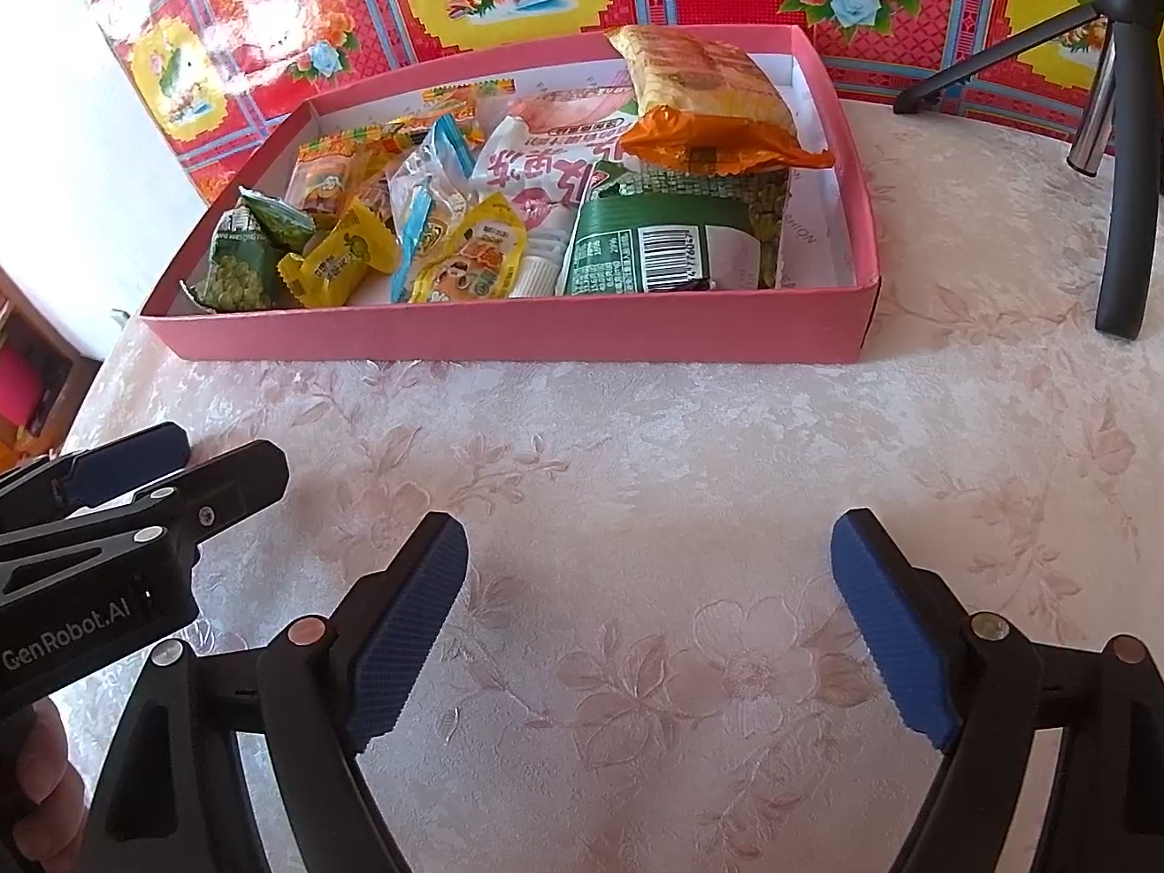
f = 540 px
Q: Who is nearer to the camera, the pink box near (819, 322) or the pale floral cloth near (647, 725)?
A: the pale floral cloth
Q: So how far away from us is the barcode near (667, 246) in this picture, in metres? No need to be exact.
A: 0.13 m
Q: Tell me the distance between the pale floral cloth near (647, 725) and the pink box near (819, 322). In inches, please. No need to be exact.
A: 4 in
